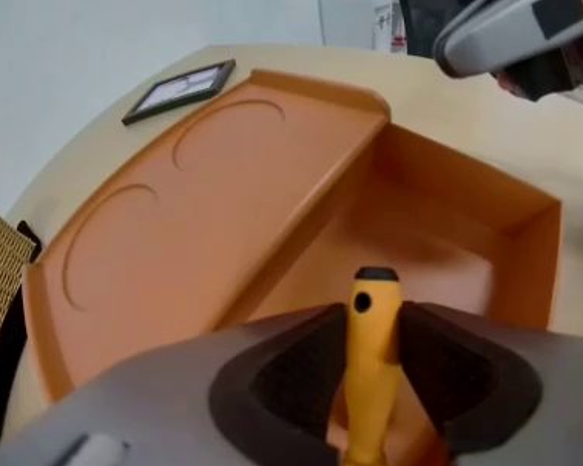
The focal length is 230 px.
1. If I'm looking through this camera, how far away is the screwdriver at x=370, y=349?
about 9.7cm
2. camera to the surface at x=276, y=31 distance pls
about 77.3cm
3. Please report the distance between the lens and the surface at x=556, y=175.
about 13.6cm
4. How far would I have to move to get from the screwdriver at x=370, y=349 to the surface at x=276, y=31 in a straight line?
about 111.1cm
